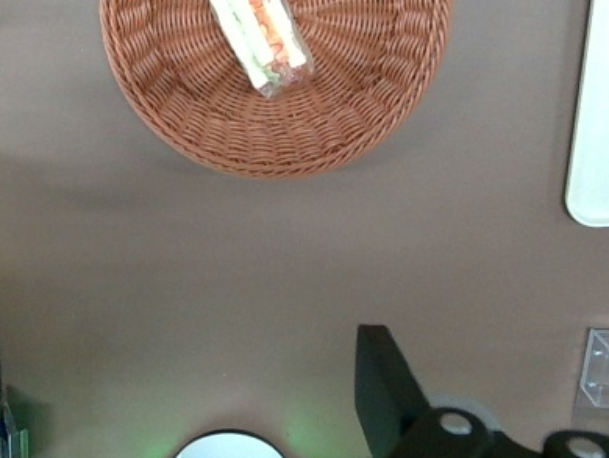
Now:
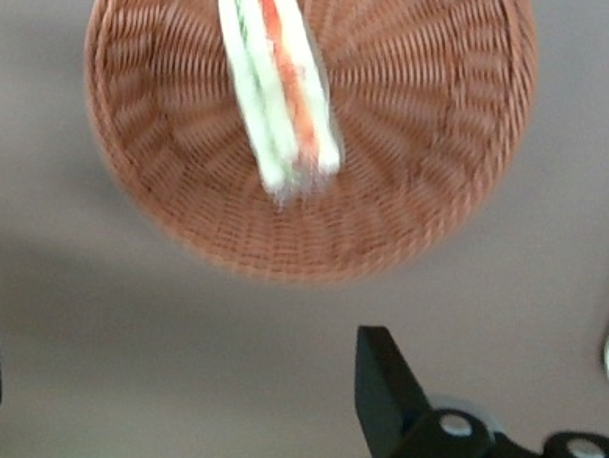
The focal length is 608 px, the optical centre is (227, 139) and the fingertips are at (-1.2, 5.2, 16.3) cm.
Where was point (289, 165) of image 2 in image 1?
[269, 70]
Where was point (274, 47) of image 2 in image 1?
out of view
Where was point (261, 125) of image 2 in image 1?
[244, 47]
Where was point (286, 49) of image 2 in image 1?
out of view
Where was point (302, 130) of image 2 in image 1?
[274, 42]
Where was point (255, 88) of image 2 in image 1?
[235, 21]
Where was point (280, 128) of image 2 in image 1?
[258, 45]
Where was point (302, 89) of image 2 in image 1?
[269, 13]
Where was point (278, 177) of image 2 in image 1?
[263, 81]
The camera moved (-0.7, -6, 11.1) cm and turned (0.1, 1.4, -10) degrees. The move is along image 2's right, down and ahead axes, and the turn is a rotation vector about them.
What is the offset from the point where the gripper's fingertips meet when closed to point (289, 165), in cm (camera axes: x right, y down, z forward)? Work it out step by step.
In image 1: (269, 70)
Lens distortion: small
With the camera's turn undone = (269, 70) rotated by (-0.1, -1.4, 10) degrees = (265, 78)
Disparity in y = 78 - 165 = -87 px
Pixels from centre = 78 - 139 = -61 px
Depth = (focal length * move down - pixels from centre * move ahead) / disparity = (608 * (-6) - (-61) * 11.1) / (-87) = (-3648 - (-677.1)) / (-87) = -2970.9 / (-87) = 34.1 cm
Right of the camera = (x - centre x) * depth / focal length = (289 - 227) * 34.1 / 608 = 3.5 cm
Down from the camera = (y - centre y) * depth / focal length = (165 - 139) * 34.1 / 608 = 1.5 cm
From the fingertips = (right, down, depth) - fingertips = (3.5, 1.5, 34.1) - (-1.2, 5.2, 16.3) = (4.7, -3.7, 17.8) cm
Between the fingers? no
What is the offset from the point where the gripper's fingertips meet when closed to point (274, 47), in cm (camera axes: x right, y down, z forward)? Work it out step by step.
In image 1: out of view, so can't triangulate
Depth by eye: about 36.8 cm
Right of the camera = (x - centre x) * depth / focal length = (274 - 227) * 36.8 / 608 = 2.8 cm
Down from the camera = (y - centre y) * depth / focal length = (47 - 139) * 36.8 / 608 = -5.6 cm
From the fingertips = (right, down, depth) - fingertips = (2.8, -5.6, 36.8) - (-1.2, 5.2, 16.3) = (4.0, -10.8, 20.5) cm
Between the fingers? no
